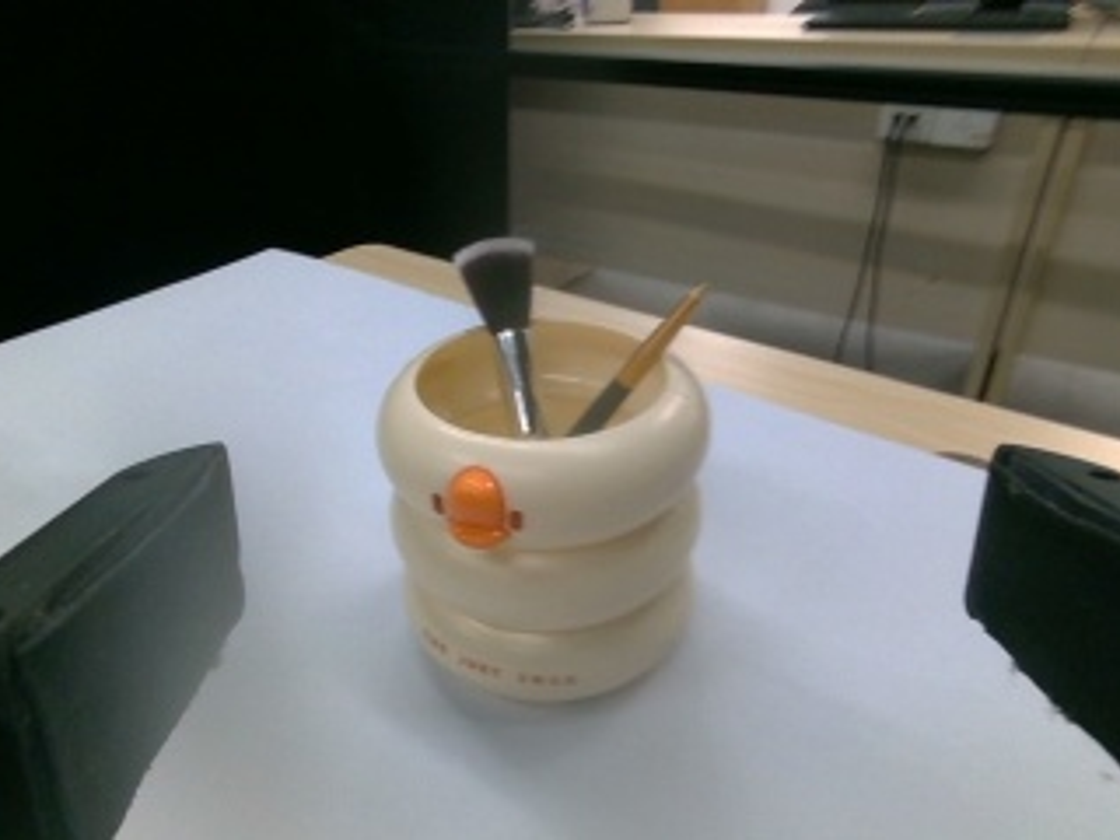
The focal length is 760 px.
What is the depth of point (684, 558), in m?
0.237
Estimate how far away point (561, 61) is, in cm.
119.8
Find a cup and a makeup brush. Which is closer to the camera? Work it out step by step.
Cup: at (544, 526), depth ≈ 20.1 cm
Makeup brush: at (491, 260), depth ≈ 25.1 cm
Comparison: 20.1 < 25.1
Answer: cup
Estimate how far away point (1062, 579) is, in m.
0.068
